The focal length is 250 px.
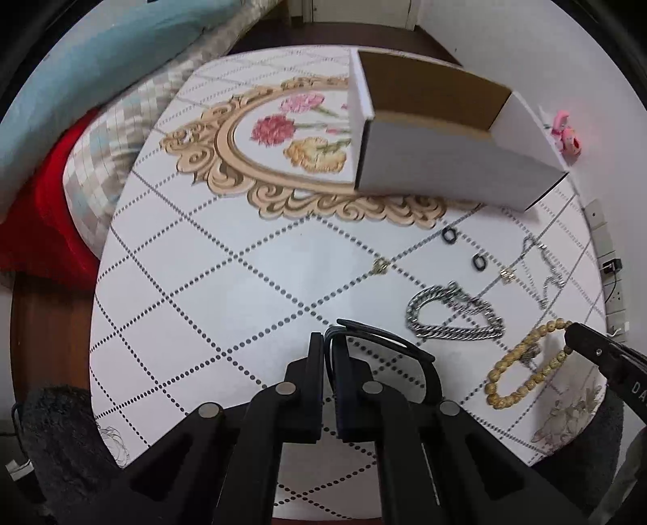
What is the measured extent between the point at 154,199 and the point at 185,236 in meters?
0.06

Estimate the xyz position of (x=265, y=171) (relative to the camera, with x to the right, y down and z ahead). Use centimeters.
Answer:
(-4.8, -8.4, 18.5)

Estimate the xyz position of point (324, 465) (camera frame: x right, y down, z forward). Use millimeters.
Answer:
(-1, 123, 125)

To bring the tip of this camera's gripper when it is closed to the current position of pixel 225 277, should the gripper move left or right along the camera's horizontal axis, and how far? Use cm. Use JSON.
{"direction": "left", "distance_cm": 6.8}

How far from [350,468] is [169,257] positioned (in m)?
0.20

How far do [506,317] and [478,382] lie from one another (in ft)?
0.18

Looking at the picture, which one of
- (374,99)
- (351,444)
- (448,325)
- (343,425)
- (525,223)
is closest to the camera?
(343,425)

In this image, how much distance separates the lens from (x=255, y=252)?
0.17m

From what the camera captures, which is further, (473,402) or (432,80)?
(432,80)

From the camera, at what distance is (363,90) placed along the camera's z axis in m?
0.12

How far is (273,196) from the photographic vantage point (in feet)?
0.58

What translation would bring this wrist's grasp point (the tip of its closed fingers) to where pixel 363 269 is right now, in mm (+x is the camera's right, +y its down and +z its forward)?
(25, -38, 32)

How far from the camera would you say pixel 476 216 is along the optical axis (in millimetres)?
176

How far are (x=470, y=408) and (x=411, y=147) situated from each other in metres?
0.18

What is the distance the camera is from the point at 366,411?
68mm

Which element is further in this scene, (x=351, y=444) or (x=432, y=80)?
(x=432, y=80)

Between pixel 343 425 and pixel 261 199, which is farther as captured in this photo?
pixel 261 199

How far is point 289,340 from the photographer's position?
5.87 inches

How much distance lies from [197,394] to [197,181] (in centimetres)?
17.0

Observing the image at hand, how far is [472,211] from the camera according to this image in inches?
6.98

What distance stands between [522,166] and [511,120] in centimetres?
9.9

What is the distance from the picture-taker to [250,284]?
159 mm

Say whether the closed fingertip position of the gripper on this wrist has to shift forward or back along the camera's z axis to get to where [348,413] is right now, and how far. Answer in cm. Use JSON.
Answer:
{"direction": "back", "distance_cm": 6.3}

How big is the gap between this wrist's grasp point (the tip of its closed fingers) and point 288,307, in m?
0.04

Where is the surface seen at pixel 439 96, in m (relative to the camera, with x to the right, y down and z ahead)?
(0.117, -0.182, 0.185)

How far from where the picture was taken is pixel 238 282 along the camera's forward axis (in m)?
0.16

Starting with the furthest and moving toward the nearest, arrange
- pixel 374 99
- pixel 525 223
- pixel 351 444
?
pixel 374 99 > pixel 525 223 > pixel 351 444
